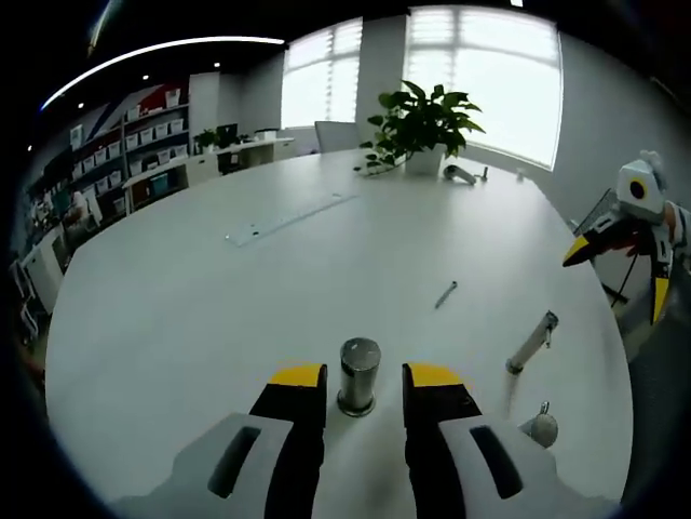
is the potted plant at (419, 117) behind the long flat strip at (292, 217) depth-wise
Yep.
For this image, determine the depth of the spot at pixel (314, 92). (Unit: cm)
277.7 cm or so.
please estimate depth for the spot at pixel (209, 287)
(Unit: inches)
About 8.8 in.
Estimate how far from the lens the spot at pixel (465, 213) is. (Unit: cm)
I'd estimate 46.1 cm.
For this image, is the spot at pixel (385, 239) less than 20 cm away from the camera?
Nope.
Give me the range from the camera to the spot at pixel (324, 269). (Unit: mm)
Its depth is about 265 mm.
